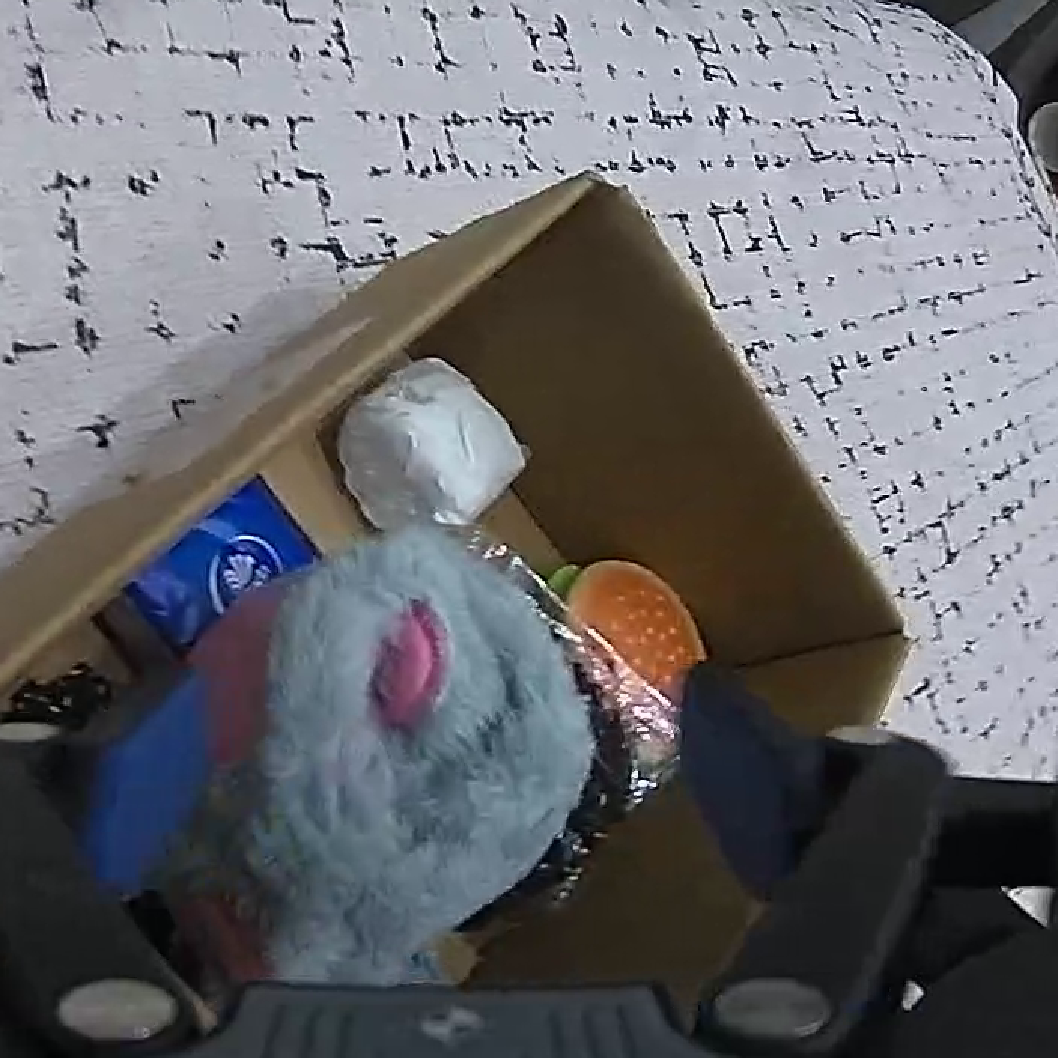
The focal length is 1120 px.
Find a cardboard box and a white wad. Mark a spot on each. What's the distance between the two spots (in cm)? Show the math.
Cardboard box: at (775, 467), depth ≈ 27.9 cm
White wad: at (429, 444), depth ≈ 27.9 cm
Gap across the image ≈ 8.9 cm
Depth gap = 27.9 - 27.9 = 0.0 cm
Total distance = sqrt(gap across the image^2 + depth gap^2) = sqrt(8.9^2 + 0.0^2) = 8.9 cm
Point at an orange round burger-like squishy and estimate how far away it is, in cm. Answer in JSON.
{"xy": [632, 617], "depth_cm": 30.3}
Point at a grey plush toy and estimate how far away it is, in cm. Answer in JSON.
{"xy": [414, 738], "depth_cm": 19.8}
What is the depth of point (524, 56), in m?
0.39
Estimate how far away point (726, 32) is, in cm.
49.1
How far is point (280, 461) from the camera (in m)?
0.28
